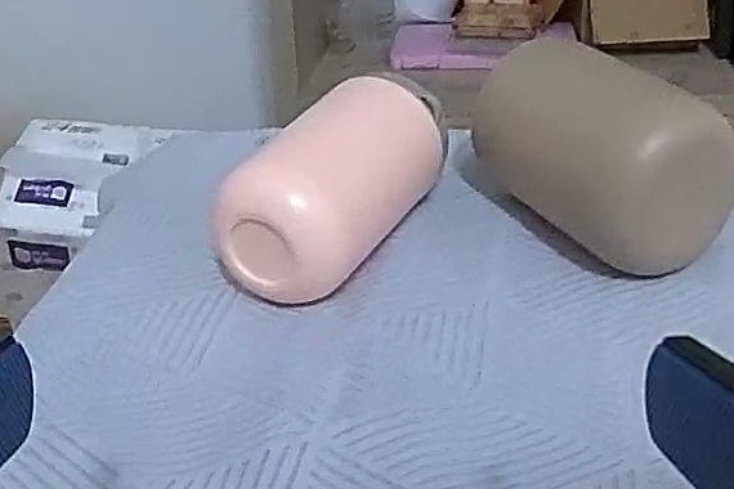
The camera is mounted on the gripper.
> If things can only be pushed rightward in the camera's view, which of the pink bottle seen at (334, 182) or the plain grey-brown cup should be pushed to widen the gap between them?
the plain grey-brown cup
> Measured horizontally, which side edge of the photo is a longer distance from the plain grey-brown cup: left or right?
left
